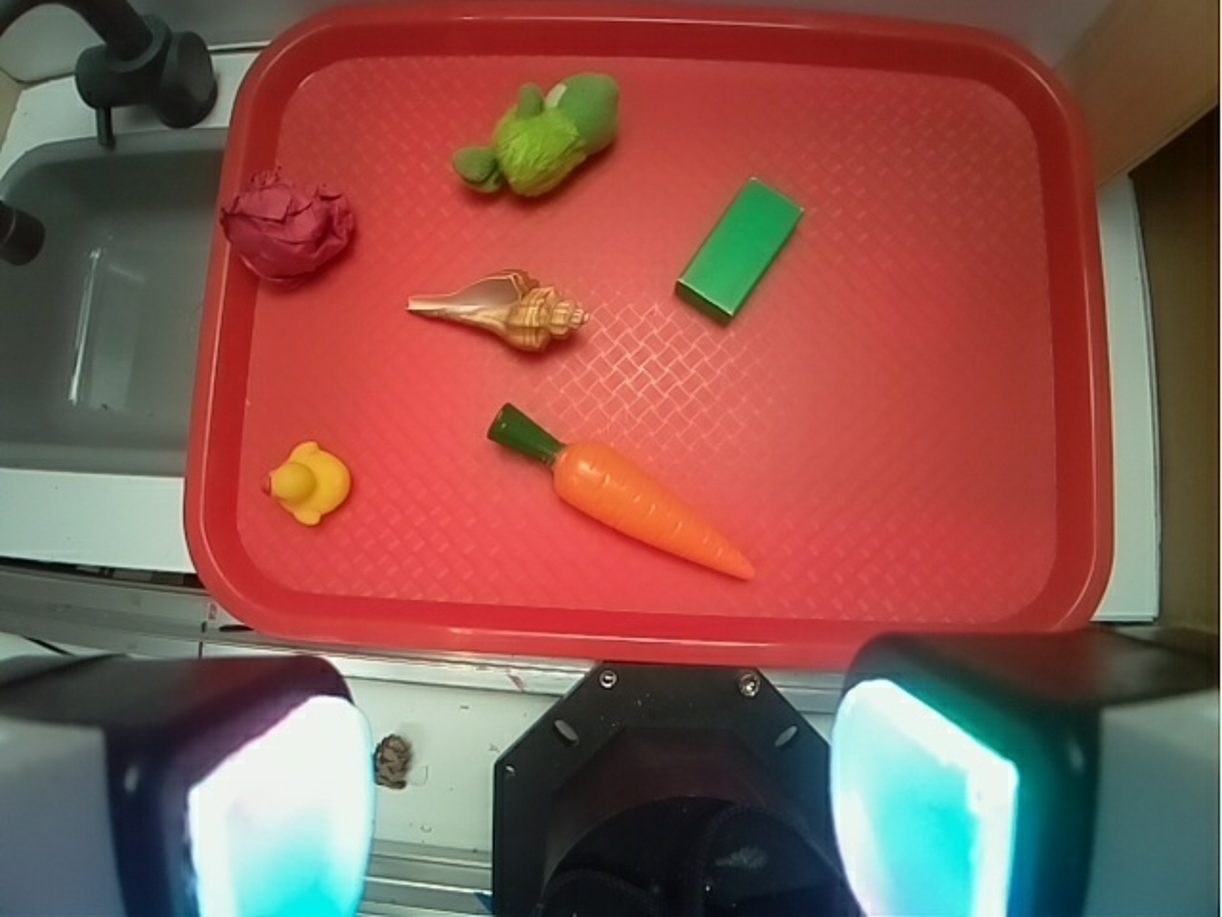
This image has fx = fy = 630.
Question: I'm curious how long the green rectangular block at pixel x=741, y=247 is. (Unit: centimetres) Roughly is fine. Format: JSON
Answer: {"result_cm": 6}

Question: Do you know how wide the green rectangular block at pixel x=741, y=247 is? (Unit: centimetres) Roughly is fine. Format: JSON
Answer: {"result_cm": 3}

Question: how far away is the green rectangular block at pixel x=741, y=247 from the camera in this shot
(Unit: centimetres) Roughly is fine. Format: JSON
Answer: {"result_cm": 28}

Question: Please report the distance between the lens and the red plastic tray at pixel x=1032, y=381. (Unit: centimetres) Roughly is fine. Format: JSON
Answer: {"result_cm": 28}

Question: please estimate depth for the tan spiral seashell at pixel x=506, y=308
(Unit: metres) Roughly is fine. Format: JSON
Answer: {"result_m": 0.27}

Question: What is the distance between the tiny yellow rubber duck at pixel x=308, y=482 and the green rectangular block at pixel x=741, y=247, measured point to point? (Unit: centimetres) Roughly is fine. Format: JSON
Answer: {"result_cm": 22}

